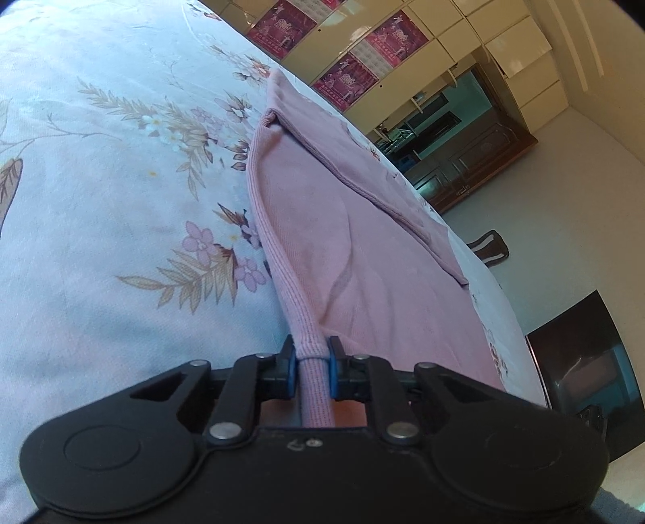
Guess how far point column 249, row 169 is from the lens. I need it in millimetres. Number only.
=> 205
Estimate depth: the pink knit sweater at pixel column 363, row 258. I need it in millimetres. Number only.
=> 267
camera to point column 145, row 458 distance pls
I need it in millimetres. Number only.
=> 46
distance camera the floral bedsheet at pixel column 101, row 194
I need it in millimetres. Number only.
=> 110
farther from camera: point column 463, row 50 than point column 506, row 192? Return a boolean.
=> false
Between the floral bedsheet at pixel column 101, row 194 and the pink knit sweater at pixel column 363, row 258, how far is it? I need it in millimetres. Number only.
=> 213
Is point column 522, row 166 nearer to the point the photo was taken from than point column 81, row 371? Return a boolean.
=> false
